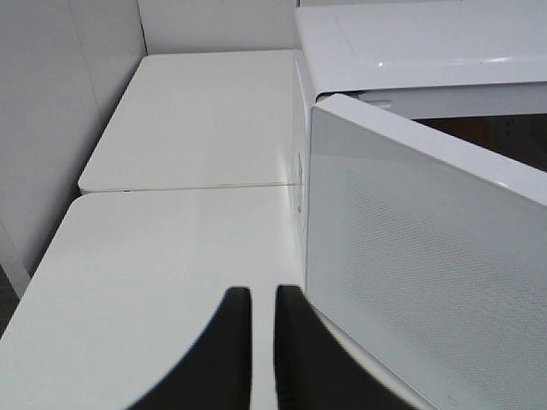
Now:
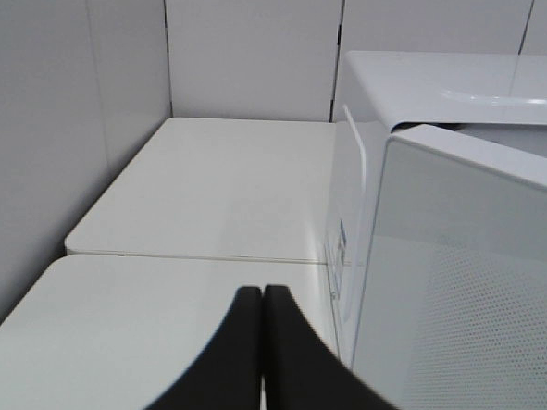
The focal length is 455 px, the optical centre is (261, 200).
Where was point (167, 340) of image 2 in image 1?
[175, 254]
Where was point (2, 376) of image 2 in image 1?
[54, 291]
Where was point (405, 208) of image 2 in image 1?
[328, 154]
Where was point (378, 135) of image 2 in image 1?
[310, 102]
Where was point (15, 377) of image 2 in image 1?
[64, 291]
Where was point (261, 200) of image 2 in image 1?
[239, 132]
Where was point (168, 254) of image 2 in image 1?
[165, 187]
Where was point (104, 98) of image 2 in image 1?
[86, 49]
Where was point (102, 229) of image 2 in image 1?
[105, 170]
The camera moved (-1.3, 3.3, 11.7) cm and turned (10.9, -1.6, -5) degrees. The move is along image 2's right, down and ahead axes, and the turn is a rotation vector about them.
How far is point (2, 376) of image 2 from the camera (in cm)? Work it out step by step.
Same point in image 1: (54, 291)
Lens distortion: small
Corrected for the turn = (54, 291) rotated by (-10.9, 1.6, 5) degrees = (47, 365)
Shift in x = 47 − 2 = 45 px
Pixels from centre = 47 − 261 = -214 px
Depth = (focal length × move right − pixels from centre × move ahead) / shift = (455 × (-1.3) − (-214) × 11.7) / 45 = (-591.5 − (-2503.8)) / 45 = 1912.3 / 45 = 42.5 cm
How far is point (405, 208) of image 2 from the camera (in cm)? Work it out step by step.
Same point in image 1: (328, 154)
Lens distortion: small
Corrected for the turn = (328, 154) rotated by (-10.9, 1.6, 5) degrees = (341, 247)
Shift in x = 341 − 405 = -64 px
Pixels from centre = 341 − 261 = 80 px
Depth = (focal length × move right − pixels from centre × move ahead) / shift = (455 × (-1.3) − 80 × 11.7) / (-64) = (-591.5 − 936) / (-64) = -1527.5 / (-64) = 23.9 cm
